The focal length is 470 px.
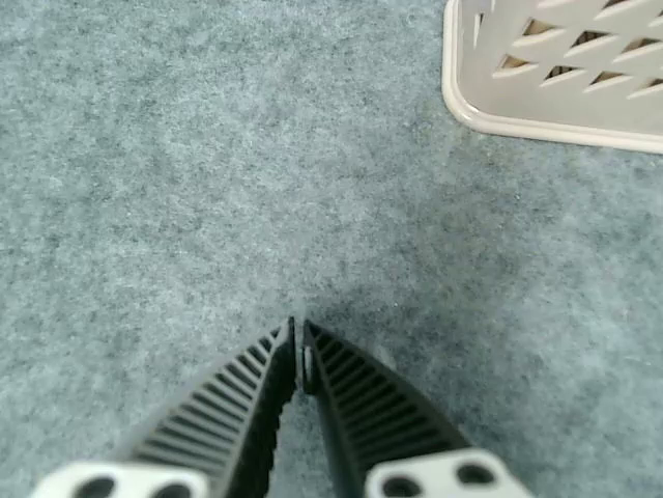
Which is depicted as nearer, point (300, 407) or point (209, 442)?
point (209, 442)

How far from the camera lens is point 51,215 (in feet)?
0.496

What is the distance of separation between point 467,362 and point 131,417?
11.0cm

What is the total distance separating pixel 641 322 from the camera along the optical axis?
0.537 ft

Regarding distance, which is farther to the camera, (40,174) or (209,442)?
(40,174)

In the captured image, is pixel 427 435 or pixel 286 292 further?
pixel 286 292

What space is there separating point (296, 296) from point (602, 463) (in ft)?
0.372

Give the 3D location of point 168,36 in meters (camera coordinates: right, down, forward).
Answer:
(-0.054, -0.072, 0.167)

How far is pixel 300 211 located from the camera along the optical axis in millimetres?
162

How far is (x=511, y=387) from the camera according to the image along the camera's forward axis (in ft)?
0.514

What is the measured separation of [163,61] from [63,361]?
0.104 m

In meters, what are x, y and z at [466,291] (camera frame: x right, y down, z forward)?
(0.049, 0.016, 0.162)

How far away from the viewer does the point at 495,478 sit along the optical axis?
0.077 metres

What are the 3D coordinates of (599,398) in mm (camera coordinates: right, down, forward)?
(92, 52, 157)

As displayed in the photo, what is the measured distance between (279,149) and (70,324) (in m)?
0.087

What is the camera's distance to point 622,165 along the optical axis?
17.3 cm

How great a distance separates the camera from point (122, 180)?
0.511 ft

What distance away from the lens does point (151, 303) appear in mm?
151

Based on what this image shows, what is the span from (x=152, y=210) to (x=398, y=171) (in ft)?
0.278

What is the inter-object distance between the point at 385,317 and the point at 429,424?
2.58 inches

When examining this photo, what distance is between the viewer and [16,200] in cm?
15.0
